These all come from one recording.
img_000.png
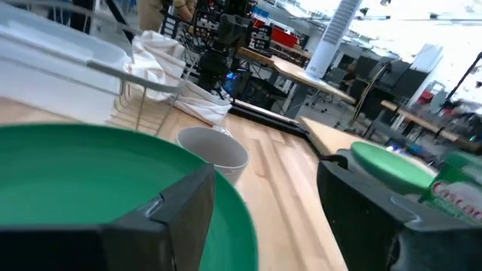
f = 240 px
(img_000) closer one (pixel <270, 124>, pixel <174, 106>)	pixel <174, 106>
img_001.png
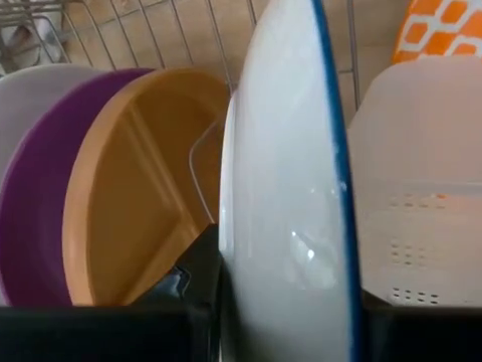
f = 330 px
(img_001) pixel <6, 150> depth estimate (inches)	6.7
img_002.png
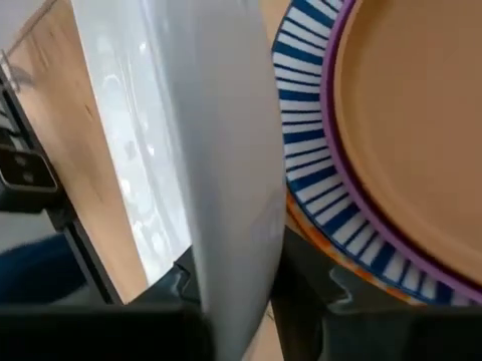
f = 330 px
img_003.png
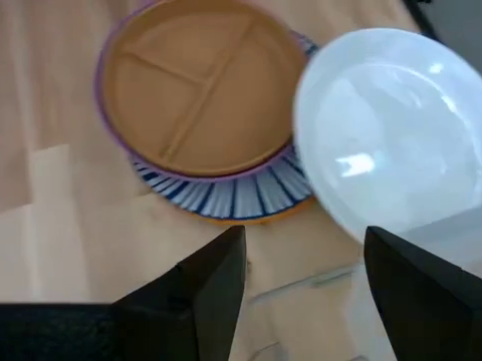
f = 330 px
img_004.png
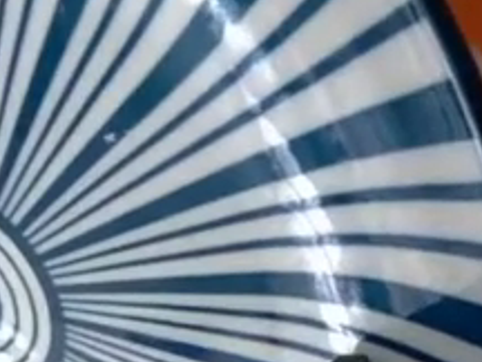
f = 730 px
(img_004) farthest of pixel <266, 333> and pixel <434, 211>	pixel <266, 333>
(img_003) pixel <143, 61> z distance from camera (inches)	12.9
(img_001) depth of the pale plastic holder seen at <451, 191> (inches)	7.8
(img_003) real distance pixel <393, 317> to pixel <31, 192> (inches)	13.4
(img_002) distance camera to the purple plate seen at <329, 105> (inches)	6.5
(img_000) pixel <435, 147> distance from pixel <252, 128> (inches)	122.8
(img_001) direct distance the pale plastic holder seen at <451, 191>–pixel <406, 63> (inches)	3.0
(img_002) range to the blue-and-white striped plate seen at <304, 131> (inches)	6.8
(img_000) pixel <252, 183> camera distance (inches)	18.3
